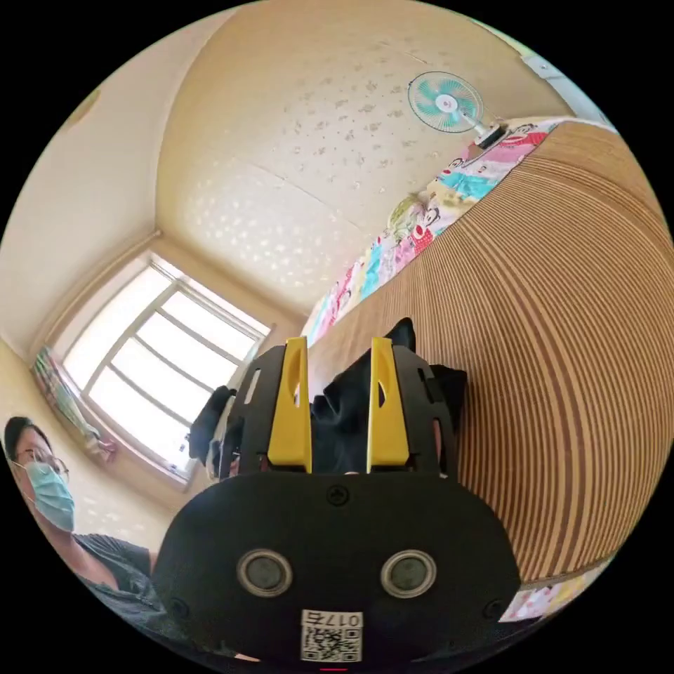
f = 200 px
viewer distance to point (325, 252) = 170 cm
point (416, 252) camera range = 76 cm
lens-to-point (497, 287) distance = 31 cm
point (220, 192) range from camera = 133 cm
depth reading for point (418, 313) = 52 cm
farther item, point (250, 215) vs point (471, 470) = Point (250, 215)
